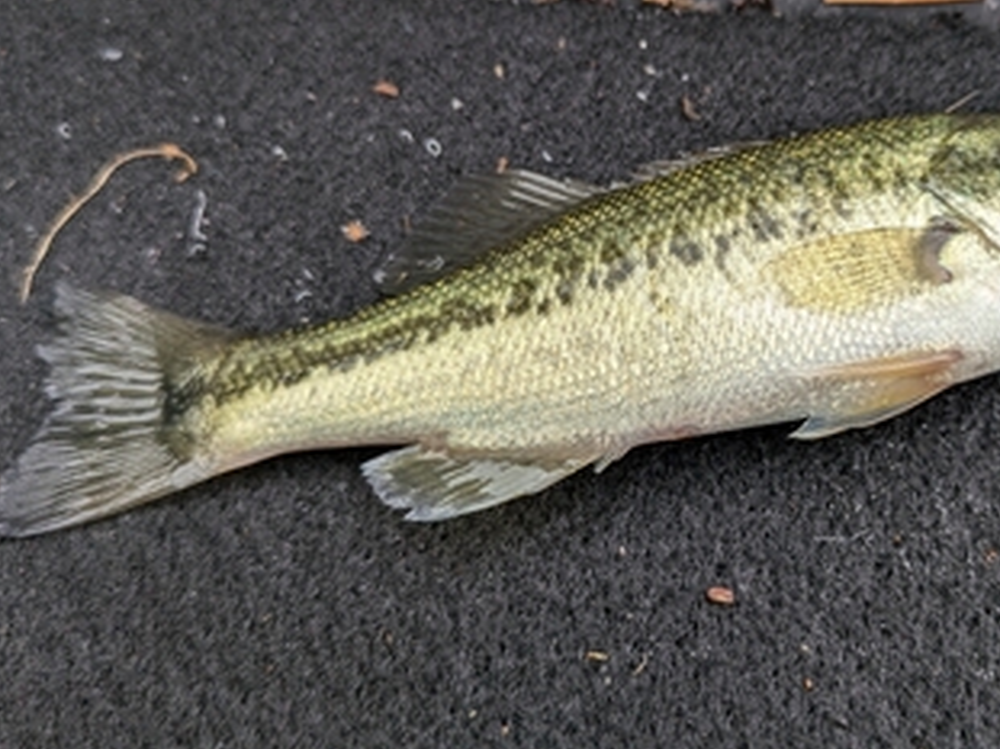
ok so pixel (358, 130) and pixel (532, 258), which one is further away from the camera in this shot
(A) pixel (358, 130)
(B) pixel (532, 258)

A

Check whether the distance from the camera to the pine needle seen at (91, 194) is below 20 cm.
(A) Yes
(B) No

B

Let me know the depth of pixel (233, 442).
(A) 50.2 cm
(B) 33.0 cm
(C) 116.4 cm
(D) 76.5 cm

B

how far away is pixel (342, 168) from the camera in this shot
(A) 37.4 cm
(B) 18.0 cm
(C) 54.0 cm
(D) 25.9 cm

A

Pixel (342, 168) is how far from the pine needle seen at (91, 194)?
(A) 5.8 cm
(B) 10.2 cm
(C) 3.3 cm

A

